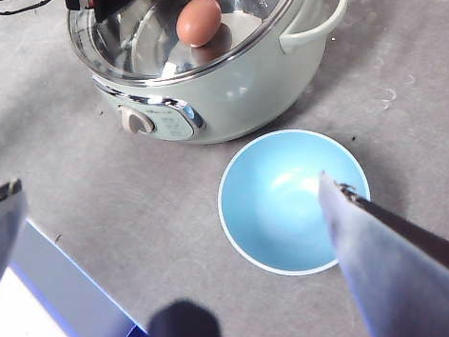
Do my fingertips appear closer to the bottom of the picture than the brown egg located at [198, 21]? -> yes
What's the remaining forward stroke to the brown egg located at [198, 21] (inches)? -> ~12.9 inches
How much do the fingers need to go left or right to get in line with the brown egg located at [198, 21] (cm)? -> right 2.3 centimetres
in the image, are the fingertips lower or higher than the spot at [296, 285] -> higher
